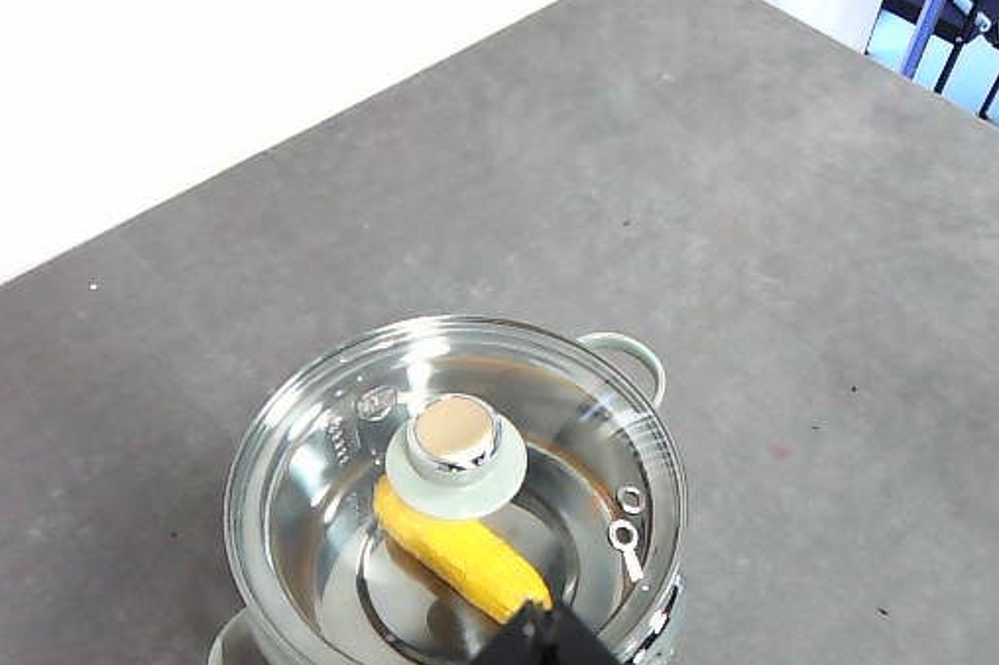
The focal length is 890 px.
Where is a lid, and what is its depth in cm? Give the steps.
Location: (500, 423)
Edge pixels: (231, 557), (675, 451)
Apparent span = √((675 − 231)² + (557 − 451)²) = 456 px
Physical span ≈ 24.3 cm
Depth = focal length × physical span ÷ apparent span = 890 × 24.3 ÷ 456 = 47.4 cm
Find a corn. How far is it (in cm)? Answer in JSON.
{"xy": [461, 551], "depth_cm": 50.8}
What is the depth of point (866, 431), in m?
0.681
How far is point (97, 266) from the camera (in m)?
0.742
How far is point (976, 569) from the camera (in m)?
0.618
